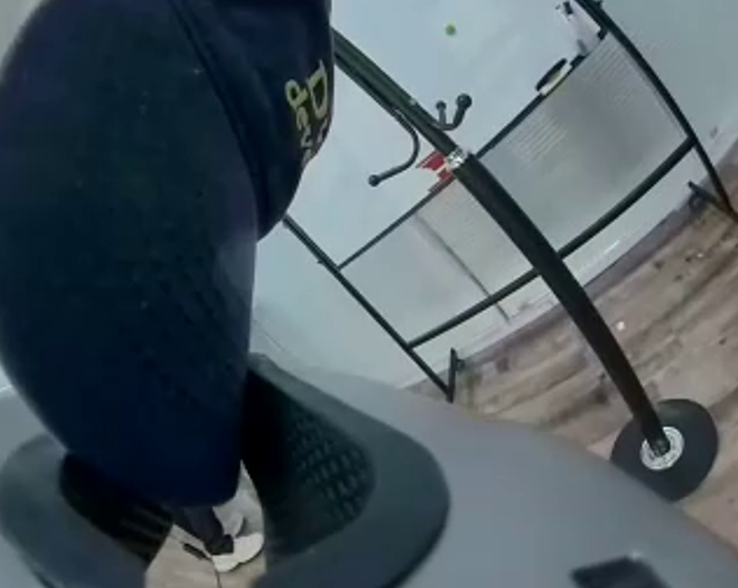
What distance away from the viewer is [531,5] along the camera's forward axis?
2.504 ft

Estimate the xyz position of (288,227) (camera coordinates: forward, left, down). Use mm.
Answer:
(1270, 287, -238)

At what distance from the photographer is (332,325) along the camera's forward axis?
1835 mm

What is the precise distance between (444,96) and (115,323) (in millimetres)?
1074

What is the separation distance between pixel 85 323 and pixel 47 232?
20 millimetres

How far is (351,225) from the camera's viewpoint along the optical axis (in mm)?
1225

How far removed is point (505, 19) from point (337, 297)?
130.4 centimetres

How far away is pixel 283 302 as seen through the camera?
182.9cm

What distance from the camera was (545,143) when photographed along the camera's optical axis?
4.041ft

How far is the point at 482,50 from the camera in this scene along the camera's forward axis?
0.849m

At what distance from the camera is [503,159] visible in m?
1.289

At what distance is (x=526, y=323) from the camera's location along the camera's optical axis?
65.03 inches

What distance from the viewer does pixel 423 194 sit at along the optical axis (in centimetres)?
111.6

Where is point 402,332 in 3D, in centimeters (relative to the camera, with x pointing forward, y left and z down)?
(179.9, -16.1, 18.2)

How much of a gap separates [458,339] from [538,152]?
885 millimetres

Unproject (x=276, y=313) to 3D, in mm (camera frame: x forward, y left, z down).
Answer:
(1885, 477, 117)
